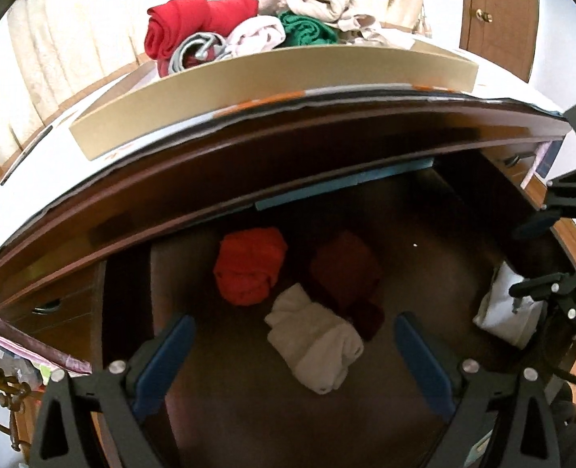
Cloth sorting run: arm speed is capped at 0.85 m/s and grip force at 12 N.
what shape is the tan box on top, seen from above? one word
Rectangular
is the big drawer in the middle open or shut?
It is open.
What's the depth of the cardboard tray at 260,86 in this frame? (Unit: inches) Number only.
4.7
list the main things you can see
A dark wood drawer, bundled cloths in several colours, a tan open-top box, pale curtains and blue-tipped gripper fingers.
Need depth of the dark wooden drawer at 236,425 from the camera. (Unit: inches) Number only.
5.8
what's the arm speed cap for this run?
0.85 m/s
